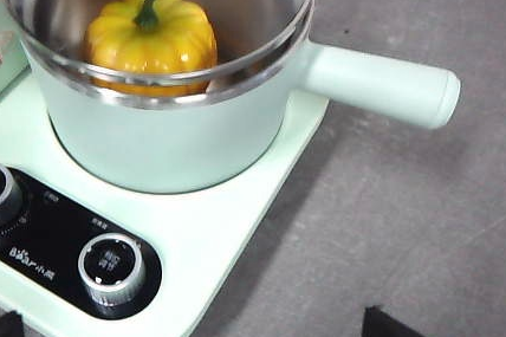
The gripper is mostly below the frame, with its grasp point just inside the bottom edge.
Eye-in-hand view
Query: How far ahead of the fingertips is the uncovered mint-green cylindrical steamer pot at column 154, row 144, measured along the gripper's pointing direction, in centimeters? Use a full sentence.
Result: The remaining forward travel before the fingers are even with the uncovered mint-green cylindrical steamer pot at column 154, row 144 is 16.0 centimeters.
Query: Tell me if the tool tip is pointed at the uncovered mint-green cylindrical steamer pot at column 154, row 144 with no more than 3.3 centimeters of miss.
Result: yes
